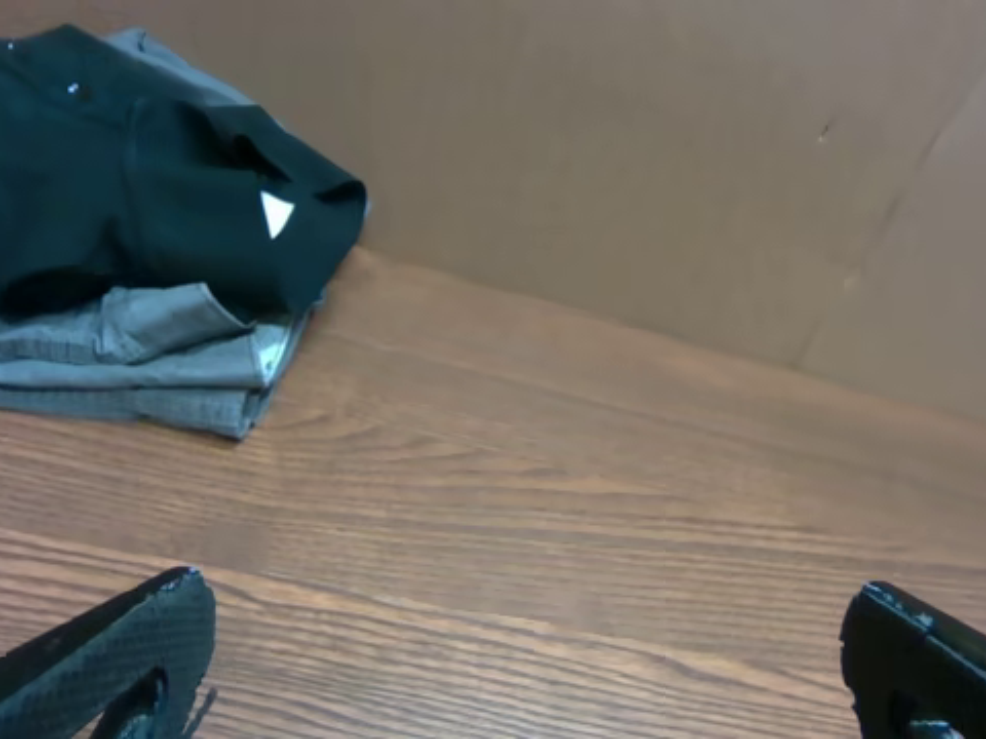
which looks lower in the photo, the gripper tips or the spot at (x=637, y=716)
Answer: the spot at (x=637, y=716)
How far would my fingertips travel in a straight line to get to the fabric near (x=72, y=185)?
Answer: 34.6 cm
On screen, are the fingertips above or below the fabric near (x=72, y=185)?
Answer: below
